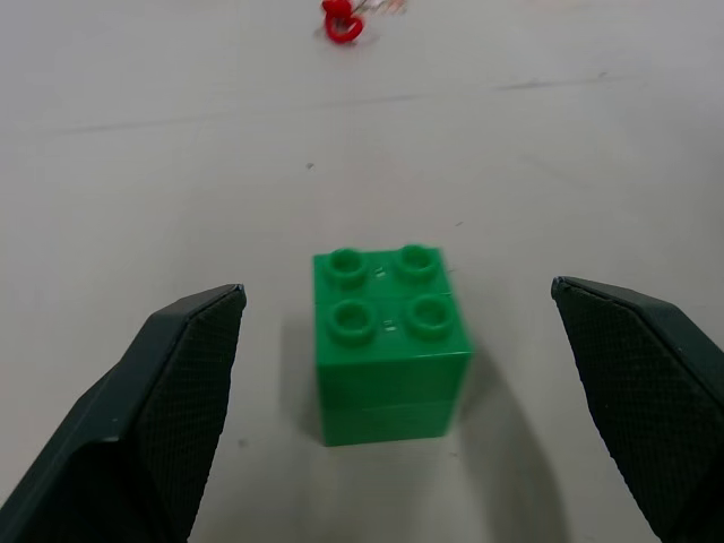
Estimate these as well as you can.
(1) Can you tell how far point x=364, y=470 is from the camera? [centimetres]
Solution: 10.9 cm.
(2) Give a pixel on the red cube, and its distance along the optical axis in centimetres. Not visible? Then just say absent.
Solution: absent
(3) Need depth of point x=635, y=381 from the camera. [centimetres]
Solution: 7.1 cm.
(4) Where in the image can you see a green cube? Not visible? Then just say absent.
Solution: x=389, y=341
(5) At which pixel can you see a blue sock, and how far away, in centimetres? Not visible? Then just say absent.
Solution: absent
